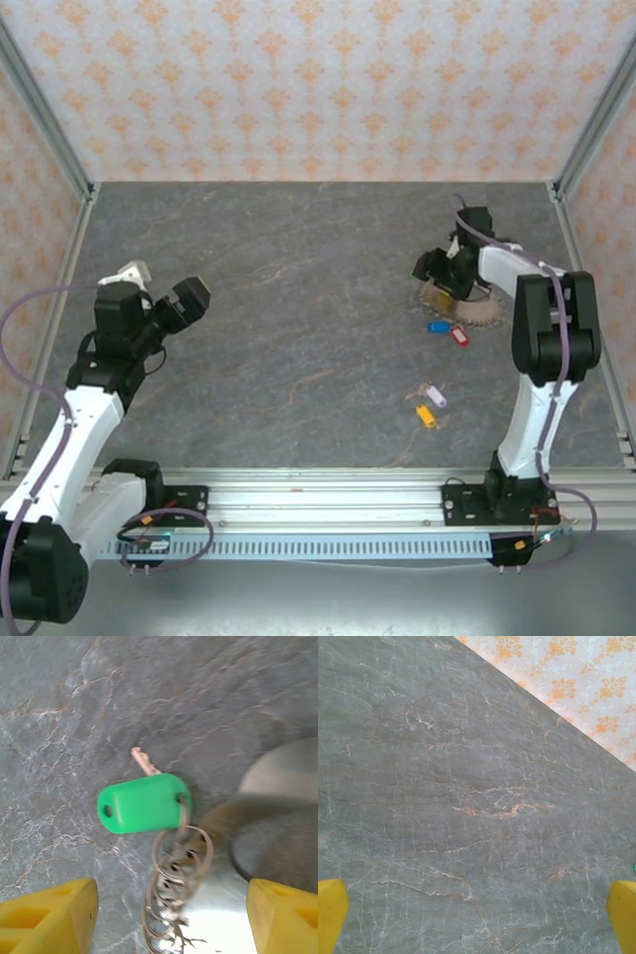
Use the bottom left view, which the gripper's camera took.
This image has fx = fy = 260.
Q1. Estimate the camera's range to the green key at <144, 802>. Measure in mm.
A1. Approximately 109 millimeters.

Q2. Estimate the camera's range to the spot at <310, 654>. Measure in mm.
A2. Approximately 78 millimeters.

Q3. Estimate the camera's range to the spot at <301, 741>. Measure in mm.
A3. Approximately 83 millimeters.

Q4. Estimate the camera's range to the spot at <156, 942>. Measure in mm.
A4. Approximately 124 millimeters.

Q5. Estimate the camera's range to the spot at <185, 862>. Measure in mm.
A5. Approximately 110 millimeters.

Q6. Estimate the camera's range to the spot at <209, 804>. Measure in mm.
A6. Approximately 101 millimeters.

